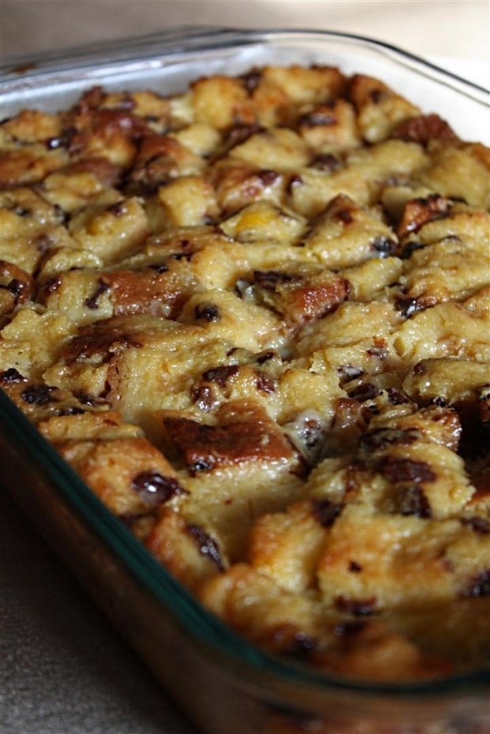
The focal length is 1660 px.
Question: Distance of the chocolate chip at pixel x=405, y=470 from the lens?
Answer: 0.40 meters

